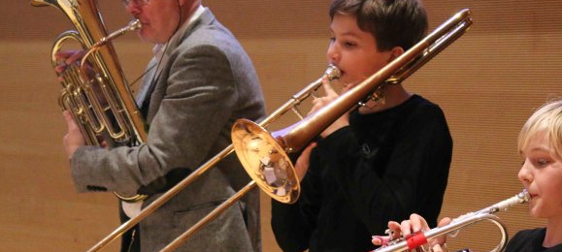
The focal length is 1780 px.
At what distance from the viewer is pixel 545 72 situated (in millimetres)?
6260

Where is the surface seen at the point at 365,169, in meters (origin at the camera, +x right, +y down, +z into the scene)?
(0.19, 0.10, 4.01)

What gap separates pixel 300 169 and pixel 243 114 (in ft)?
2.22

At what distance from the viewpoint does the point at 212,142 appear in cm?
493

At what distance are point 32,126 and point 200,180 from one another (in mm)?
4432

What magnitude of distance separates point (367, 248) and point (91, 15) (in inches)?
57.2

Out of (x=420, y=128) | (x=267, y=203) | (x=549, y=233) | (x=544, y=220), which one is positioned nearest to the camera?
(x=549, y=233)

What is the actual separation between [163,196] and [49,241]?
477 cm

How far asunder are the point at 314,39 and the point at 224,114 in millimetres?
2525

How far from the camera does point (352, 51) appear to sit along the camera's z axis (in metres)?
4.20

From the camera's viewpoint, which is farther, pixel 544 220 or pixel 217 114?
pixel 544 220

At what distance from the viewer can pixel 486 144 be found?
660cm

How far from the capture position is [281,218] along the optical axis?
4500mm

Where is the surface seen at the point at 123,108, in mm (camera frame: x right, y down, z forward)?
(-451, -52, 5109)

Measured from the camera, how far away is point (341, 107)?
3.91 metres

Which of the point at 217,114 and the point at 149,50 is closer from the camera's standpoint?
the point at 217,114

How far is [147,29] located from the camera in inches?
205

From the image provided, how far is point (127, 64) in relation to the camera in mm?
8562

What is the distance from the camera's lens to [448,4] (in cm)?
666

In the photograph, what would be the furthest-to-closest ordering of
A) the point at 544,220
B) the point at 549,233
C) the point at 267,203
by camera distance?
the point at 267,203, the point at 544,220, the point at 549,233

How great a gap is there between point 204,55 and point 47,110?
4.41 metres

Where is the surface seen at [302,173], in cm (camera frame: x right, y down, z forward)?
(5, 12, 443)

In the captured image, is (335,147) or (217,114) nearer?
(335,147)
